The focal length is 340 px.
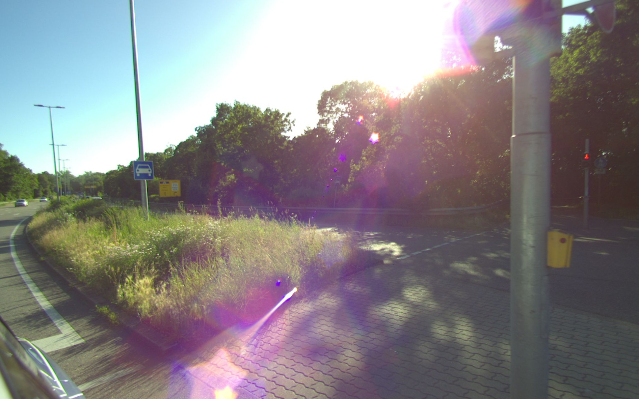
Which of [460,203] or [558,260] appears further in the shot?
[460,203]

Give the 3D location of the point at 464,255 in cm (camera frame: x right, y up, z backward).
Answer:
(326, -122, -760)

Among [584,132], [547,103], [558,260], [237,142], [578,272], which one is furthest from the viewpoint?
[237,142]

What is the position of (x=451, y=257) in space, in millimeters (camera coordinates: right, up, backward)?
(2882, -1228, -7412)

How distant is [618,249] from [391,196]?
11.0m

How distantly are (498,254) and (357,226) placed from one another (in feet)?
32.4

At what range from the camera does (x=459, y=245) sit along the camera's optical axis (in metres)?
9.02

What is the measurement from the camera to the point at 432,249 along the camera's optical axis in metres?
8.55

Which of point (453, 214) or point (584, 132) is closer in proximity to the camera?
point (453, 214)

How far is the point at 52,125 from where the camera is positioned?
32412mm

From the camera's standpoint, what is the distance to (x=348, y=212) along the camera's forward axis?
1926cm

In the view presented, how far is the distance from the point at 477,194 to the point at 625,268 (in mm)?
12746

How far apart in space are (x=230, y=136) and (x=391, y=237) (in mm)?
23308

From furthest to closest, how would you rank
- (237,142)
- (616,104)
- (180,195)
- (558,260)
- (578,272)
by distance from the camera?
(180,195) → (237,142) → (616,104) → (558,260) → (578,272)

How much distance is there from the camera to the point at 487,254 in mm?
7609

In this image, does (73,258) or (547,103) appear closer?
(547,103)

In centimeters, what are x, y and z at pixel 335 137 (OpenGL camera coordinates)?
(260, 1006, -5642)

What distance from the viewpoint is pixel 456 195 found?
1734 cm

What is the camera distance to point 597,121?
17389 millimetres

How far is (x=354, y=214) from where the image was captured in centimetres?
1899

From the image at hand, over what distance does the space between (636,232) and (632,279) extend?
868 cm

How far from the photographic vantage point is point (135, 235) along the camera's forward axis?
864 cm

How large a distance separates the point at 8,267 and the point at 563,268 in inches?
476
